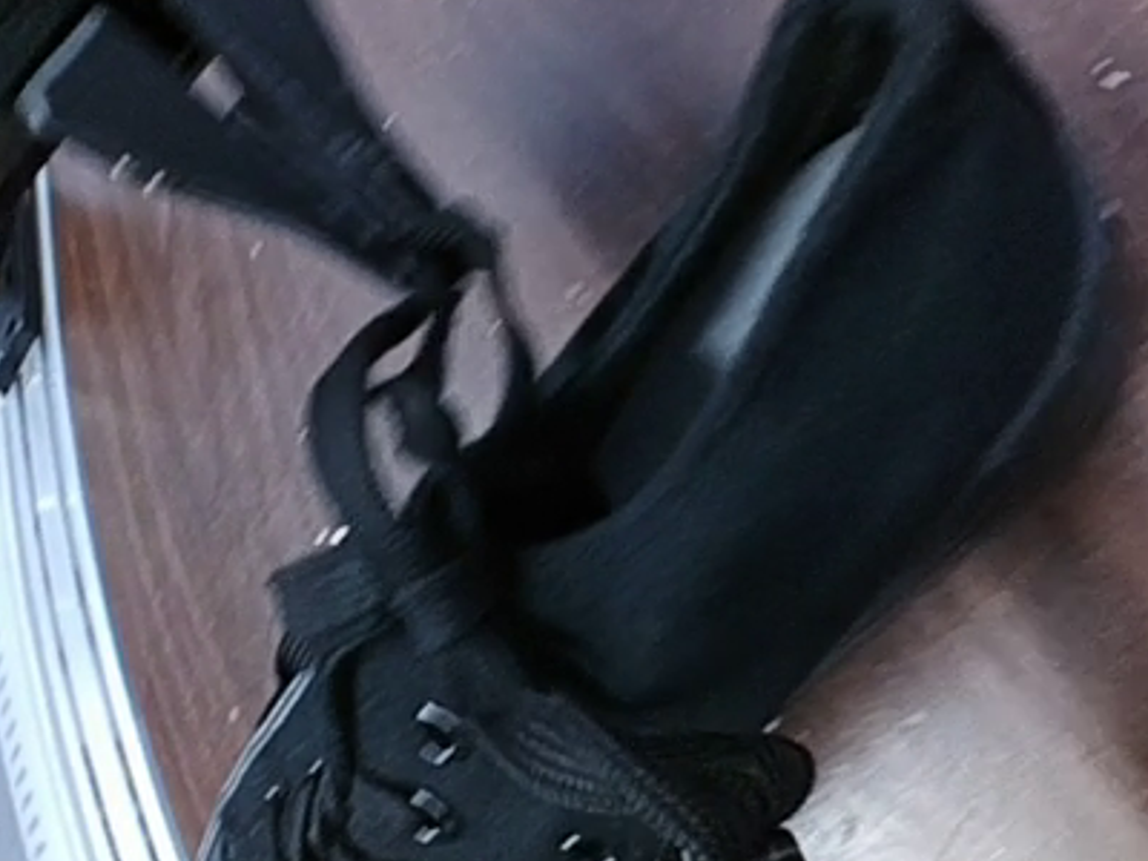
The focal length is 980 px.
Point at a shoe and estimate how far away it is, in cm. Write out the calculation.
Location: (509, 796)
Endpoints: (312, 408), (881, 615)
Span in pixels = √((881 - 312)² + (615 - 408)²) = 605 px
True span ≈ 8.0 cm
Distance from the camera = focal length · true span / span in pixels = 980 · 8.0 / 605 = 13.0 cm
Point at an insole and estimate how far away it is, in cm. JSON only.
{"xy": [687, 365], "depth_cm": 12.3}
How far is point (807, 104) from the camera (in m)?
0.11
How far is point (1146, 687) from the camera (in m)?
0.13
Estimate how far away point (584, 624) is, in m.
0.11
